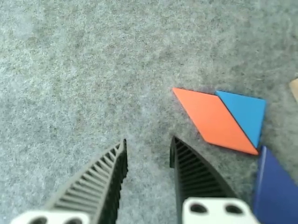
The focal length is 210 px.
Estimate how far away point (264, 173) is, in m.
0.137
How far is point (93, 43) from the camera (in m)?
0.188
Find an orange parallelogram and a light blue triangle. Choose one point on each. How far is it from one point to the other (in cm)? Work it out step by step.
Orange parallelogram: pixel (214, 122), depth ≈ 14.8 cm
Light blue triangle: pixel (245, 115), depth ≈ 14.6 cm
Offset in the image plane ≈ 2.1 cm
Depth offset = 14.8 − 14.6 = 0.2 cm
Distance = √(offset in the image plane² + depth offset²) = √(2.1² + 0.2²) = 2.1 cm
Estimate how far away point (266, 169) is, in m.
0.137
